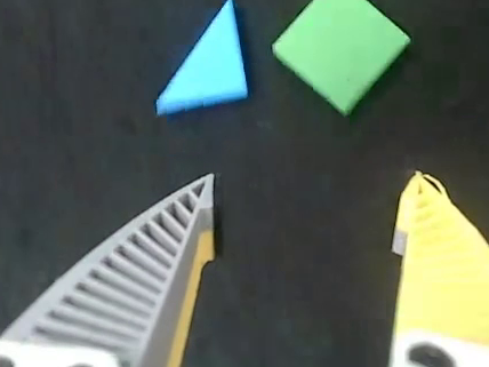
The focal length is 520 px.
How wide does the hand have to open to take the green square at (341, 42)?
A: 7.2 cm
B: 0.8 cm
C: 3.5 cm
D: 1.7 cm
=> C
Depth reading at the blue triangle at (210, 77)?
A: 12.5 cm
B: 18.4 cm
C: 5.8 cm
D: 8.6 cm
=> B
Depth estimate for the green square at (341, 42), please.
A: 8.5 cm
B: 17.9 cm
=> B
